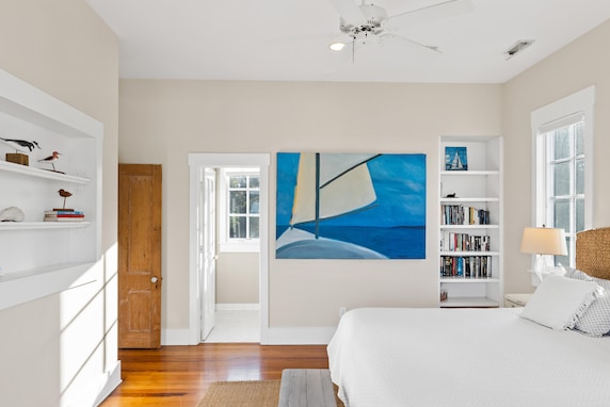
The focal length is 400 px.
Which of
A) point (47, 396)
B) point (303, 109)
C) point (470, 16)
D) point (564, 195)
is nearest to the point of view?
point (47, 396)

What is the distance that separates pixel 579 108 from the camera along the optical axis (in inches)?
129

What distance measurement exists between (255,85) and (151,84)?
43.2 inches

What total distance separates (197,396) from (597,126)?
12.2 feet

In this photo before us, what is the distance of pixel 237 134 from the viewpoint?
4261 mm

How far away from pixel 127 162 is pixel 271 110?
163cm

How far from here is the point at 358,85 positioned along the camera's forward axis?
4.33 m

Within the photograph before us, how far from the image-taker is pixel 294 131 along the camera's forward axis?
14.1 ft

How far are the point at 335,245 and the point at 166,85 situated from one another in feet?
8.12

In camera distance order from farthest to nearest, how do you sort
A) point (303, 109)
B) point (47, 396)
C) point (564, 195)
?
point (303, 109) > point (564, 195) > point (47, 396)

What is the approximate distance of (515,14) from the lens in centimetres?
292

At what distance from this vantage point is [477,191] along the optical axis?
15.5 ft

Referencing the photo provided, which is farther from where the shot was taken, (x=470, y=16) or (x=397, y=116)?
(x=397, y=116)

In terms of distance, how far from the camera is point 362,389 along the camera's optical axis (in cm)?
196

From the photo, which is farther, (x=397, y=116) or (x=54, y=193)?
(x=397, y=116)

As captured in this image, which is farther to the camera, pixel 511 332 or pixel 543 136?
pixel 543 136

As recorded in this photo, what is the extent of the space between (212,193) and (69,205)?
2.25 meters

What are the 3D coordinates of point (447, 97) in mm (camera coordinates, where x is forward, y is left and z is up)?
(4406, -1558, 1160)

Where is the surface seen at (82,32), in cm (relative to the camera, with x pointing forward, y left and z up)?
(269, 150, 116)

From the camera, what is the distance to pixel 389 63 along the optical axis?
381cm

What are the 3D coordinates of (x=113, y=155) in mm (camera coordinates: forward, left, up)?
(3140, 1521, 384)

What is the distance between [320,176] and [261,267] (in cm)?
116

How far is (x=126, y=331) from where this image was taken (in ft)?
13.2
